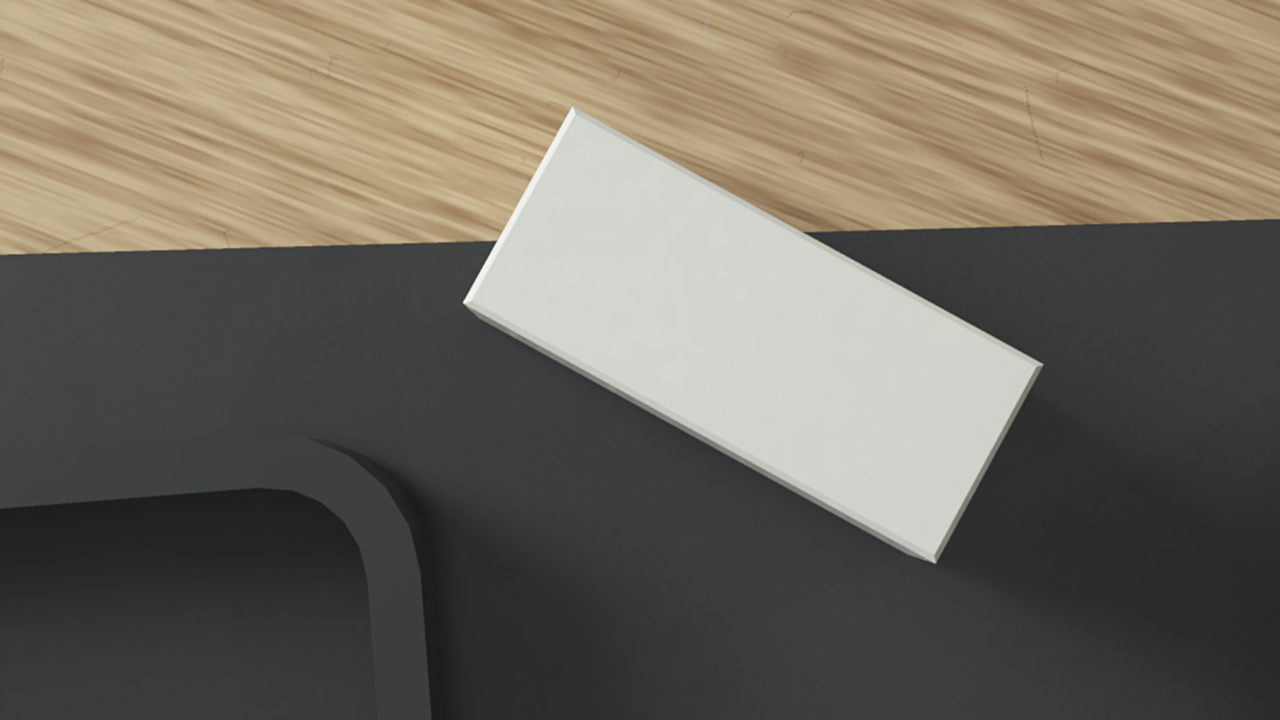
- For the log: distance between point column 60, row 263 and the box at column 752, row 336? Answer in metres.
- 0.10 m
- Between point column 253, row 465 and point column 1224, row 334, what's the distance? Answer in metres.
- 0.14 m
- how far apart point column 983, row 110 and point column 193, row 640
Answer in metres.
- 0.14 m
